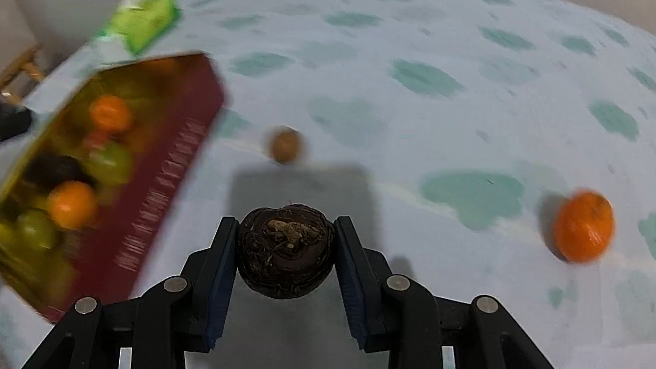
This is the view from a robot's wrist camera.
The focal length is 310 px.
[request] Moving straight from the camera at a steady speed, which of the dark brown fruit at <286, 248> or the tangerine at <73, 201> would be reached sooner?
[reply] the dark brown fruit
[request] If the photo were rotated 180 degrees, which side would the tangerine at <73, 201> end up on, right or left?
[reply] right
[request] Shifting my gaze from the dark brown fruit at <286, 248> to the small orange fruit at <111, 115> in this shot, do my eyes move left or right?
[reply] left
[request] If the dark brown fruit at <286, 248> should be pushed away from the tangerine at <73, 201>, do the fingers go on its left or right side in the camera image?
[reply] left
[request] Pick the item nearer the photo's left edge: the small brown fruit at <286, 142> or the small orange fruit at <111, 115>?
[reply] the small orange fruit
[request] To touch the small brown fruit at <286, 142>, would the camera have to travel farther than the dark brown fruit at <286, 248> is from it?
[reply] yes
